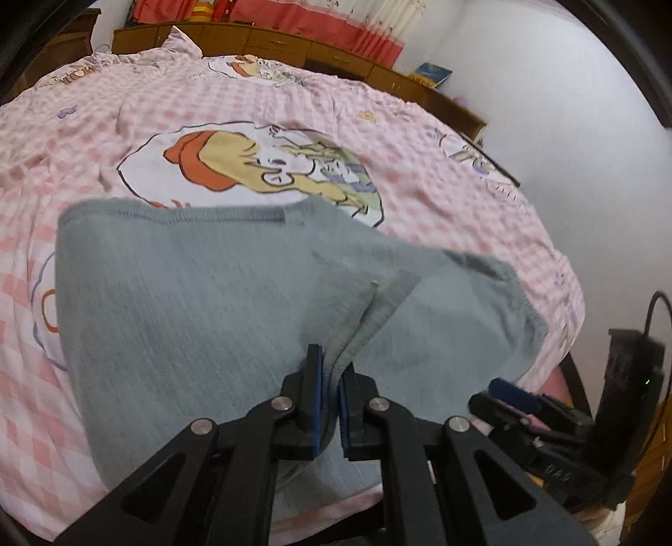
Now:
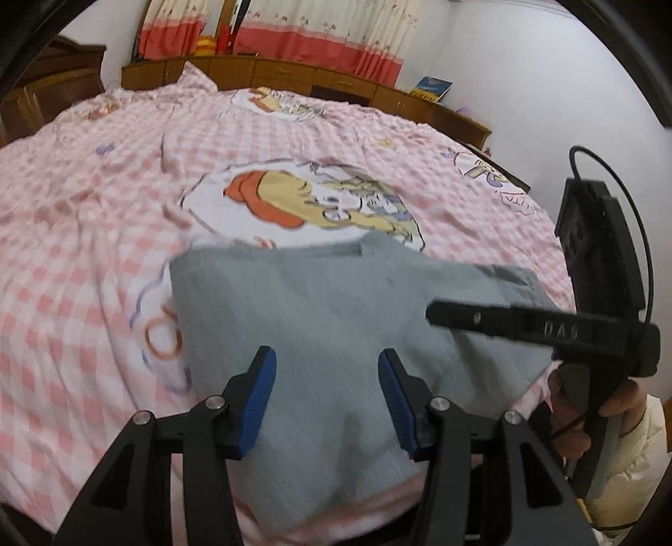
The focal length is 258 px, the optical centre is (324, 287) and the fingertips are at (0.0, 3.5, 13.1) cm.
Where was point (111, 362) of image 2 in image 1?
[14, 334]
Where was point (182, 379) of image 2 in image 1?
[64, 356]
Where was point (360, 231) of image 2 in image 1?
[301, 196]
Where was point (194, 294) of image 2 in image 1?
[66, 255]
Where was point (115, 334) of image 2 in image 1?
[19, 305]
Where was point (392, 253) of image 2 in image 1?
[331, 224]
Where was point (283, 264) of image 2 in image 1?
[177, 226]
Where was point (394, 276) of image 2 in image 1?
[327, 252]
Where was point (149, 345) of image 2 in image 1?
[43, 316]
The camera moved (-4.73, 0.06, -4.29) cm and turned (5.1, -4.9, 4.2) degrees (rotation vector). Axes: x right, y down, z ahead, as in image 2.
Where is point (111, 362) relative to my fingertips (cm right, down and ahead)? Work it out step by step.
In image 1: (14, 334)
Lens distortion: too large to triangulate
Depth ≈ 12.0 cm
Right of the camera ≈ -14.0 cm
Down from the camera ≈ 4.9 cm
From the fingertips = (right, down, depth) - fingertips = (-14.0, 4.9, 12.0) - (0.0, 3.5, 13.1) = (-14.0, 1.4, -1.1) cm
Would the fingertips close on that exact spot? no
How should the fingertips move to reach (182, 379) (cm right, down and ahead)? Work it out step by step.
In image 1: (64, 356)
Lens distortion: too large to triangulate
Depth ≈ 13.4 cm
Right of the camera ≈ -8.7 cm
Down from the camera ≈ 5.7 cm
From the fingertips = (right, down, depth) - fingertips = (-8.7, 5.7, 13.4) - (0.0, 3.5, 13.1) = (-8.7, 2.2, 0.3) cm
Would the fingertips close on that exact spot? no
